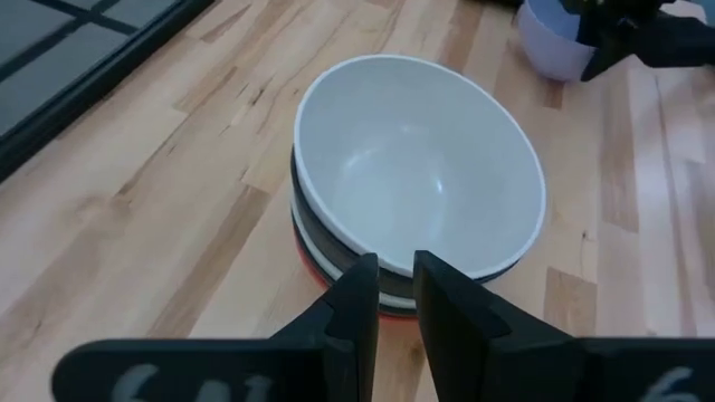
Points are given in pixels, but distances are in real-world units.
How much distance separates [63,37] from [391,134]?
2136 millimetres

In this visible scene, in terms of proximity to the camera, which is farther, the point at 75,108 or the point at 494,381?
the point at 75,108

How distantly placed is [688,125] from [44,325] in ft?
2.342

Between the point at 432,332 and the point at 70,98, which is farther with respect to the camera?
the point at 70,98

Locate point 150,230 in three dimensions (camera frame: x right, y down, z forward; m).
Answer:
(-0.184, 0.023, 0.314)

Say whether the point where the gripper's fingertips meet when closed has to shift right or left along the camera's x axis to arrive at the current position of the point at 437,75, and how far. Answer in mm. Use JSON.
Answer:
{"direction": "right", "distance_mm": 40}

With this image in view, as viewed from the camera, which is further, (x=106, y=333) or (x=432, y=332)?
(x=106, y=333)

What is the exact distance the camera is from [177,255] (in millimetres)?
305

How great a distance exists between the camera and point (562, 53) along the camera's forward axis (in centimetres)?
42.5

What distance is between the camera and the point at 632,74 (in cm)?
51.1

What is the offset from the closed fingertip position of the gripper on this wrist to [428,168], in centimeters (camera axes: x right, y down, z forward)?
(3.6, -4.4, 13.9)

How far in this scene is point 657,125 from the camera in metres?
0.457

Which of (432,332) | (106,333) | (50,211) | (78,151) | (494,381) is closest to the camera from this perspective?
(494,381)

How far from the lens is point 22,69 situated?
1536 mm

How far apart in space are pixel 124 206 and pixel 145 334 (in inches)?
4.80

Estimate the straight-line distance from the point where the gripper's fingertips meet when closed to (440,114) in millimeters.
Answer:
163

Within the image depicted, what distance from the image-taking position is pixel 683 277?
1.122 feet

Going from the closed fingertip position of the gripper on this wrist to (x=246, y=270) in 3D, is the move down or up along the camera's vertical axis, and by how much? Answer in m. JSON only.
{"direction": "down", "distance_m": 0.036}

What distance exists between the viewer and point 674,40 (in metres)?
0.307

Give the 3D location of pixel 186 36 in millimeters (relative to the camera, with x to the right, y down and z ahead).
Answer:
(-222, -215, 457)

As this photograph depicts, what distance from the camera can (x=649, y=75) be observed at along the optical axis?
514 mm

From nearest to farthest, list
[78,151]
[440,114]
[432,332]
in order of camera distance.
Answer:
[432,332], [440,114], [78,151]

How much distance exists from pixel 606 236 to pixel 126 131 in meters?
0.497

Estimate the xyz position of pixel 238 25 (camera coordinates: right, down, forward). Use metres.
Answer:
(-0.163, -0.240, 0.480)

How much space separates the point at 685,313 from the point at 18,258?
0.573 metres

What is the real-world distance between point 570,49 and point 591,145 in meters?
0.115

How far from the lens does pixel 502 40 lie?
1.718 ft
